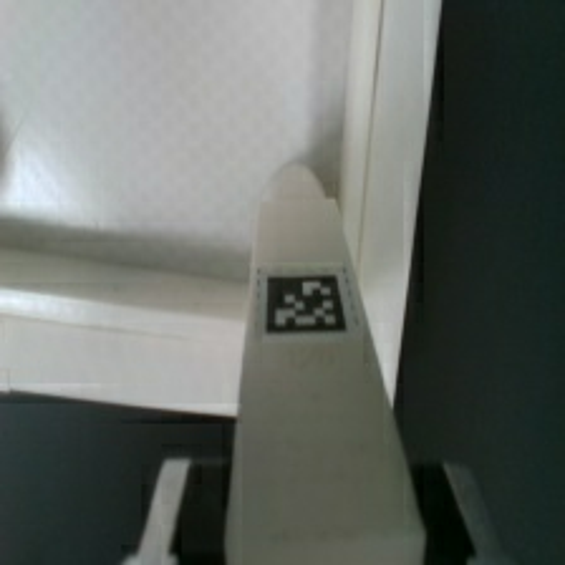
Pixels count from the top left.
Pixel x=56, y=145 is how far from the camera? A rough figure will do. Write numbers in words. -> Eighteen centimetres.
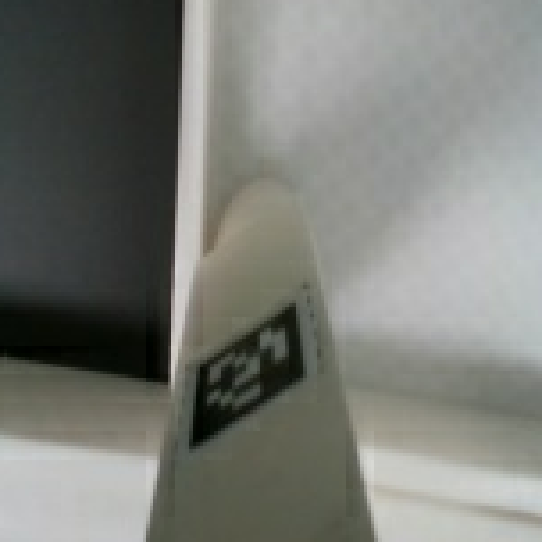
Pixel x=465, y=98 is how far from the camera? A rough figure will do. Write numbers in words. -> Seventeen centimetres.
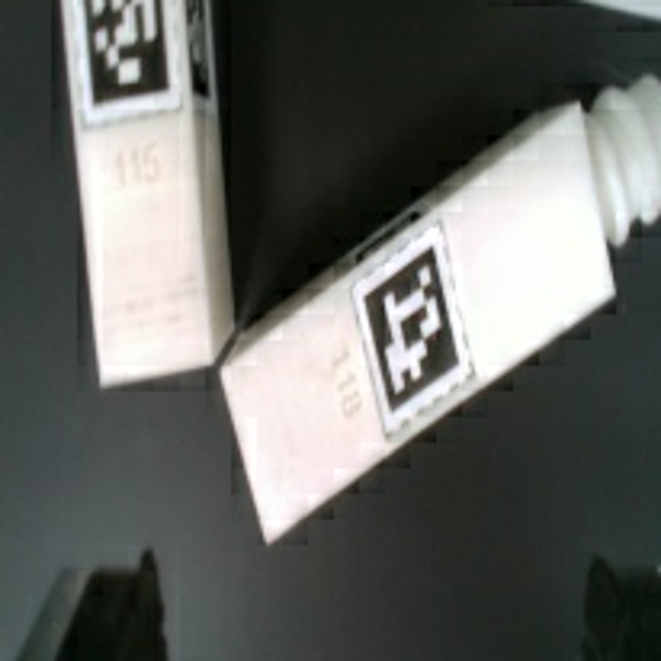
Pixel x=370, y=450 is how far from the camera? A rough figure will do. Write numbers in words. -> Fourteen centimetres.
